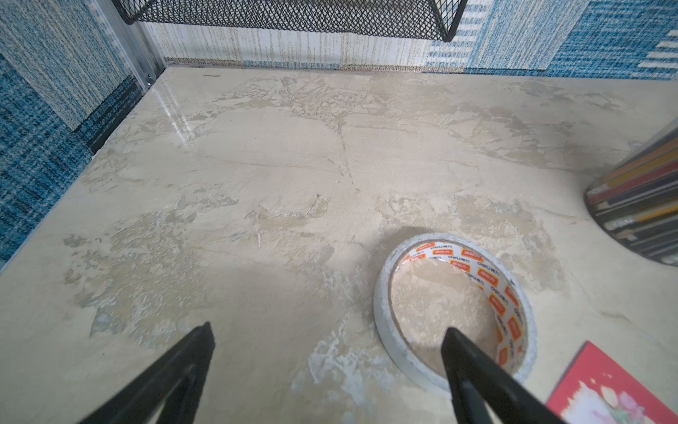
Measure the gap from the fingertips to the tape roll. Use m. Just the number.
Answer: 0.115
